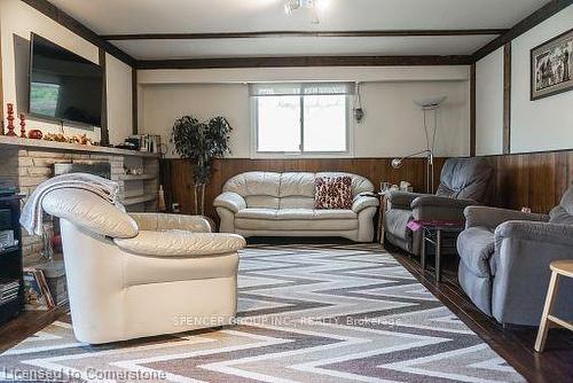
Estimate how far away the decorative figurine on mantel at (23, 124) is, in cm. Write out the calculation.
Edges: (22, 113), (23, 137)
Actual size ≈ 18.4 cm
Size in pixels = sqrt((23 - 22)^2 + (137 - 113)^2) = 24 px
Focal length ≈ 460 px
Distance from the camera = focal length * actual size / size in pixels = 460 * 18.4 / 24 = 352.7 cm
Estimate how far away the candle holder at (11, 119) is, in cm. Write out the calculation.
Edges: (11, 102), (11, 136)
Actual size ≈ 24.0 cm
Size in pixels = 136 - 102 = 34 px
Distance from the camera = focal length * actual size / size in pixels = 460 * 24.0 / 34 = 324.7 cm
